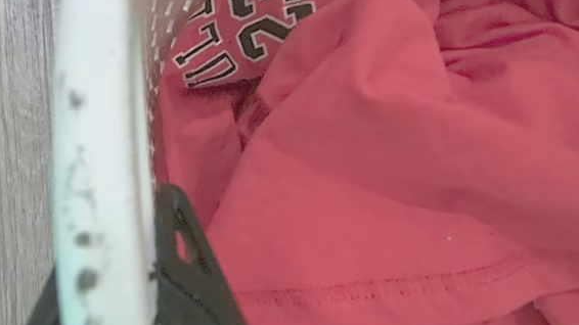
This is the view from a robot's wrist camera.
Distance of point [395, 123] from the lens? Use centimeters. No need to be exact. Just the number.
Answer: 15
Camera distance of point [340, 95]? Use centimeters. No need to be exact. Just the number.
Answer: 15
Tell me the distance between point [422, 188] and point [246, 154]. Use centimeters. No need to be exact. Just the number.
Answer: 5
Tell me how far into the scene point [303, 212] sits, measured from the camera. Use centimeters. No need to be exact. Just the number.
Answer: 16
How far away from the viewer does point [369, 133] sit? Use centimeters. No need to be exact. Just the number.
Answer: 15
